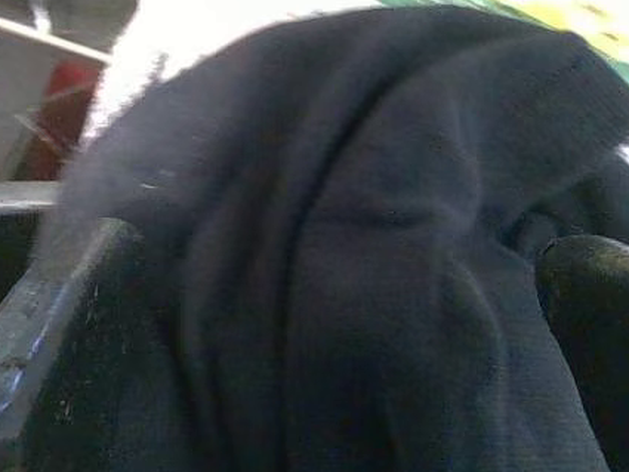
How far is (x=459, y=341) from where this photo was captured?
0.335 ft

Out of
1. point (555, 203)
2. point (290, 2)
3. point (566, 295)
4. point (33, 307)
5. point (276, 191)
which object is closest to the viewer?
point (33, 307)

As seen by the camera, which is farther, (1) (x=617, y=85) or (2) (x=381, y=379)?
(1) (x=617, y=85)

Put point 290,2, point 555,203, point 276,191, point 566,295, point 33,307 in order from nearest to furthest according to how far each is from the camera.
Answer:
point 33,307 < point 566,295 < point 276,191 < point 555,203 < point 290,2

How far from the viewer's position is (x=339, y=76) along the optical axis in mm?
124

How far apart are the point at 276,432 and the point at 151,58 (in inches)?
7.97

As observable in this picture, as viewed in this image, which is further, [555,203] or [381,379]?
[555,203]

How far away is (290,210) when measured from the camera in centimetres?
11.8

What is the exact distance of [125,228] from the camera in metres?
0.093

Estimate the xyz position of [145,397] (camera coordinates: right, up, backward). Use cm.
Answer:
(-3.0, -2.8, -10.8)

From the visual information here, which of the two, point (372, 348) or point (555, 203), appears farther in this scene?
point (555, 203)

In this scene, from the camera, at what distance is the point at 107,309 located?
0.082 metres

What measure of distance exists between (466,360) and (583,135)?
0.075 metres

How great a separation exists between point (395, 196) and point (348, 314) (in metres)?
0.024

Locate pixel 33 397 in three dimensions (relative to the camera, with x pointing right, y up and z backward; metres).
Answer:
(-0.028, -0.016, -0.061)

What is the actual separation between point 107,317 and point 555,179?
4.30 inches

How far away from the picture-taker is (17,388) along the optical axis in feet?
0.200

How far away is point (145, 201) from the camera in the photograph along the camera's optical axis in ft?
0.422

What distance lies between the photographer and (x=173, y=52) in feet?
0.812

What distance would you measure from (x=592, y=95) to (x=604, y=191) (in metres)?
0.028

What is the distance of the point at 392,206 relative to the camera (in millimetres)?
112

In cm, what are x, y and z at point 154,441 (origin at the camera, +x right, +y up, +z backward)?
(-2.7, -3.5, -10.6)
